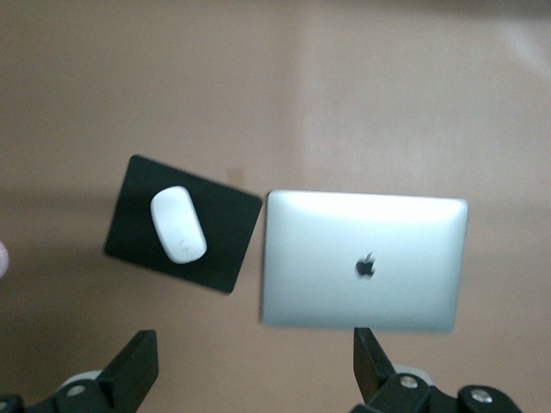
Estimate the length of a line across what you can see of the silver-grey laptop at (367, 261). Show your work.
Physical size ≈ 30.4 cm
Edge pixels: (264, 257), (461, 266)
Size in pixels = √((461 - 264)² + (266 - 257)²) = 197 px
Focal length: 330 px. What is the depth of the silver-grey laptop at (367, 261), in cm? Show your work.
Distance = focal length · physical size / size in pixels = 330 · 30.4 / 197 = 50.9 cm
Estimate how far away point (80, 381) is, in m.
0.106
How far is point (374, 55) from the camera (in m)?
0.479
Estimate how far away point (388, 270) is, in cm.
51.0
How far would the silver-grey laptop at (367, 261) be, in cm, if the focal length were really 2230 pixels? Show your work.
Distance = focal length · physical size / size in pixels = 2230 · 30.4 / 197 = 344.1 cm
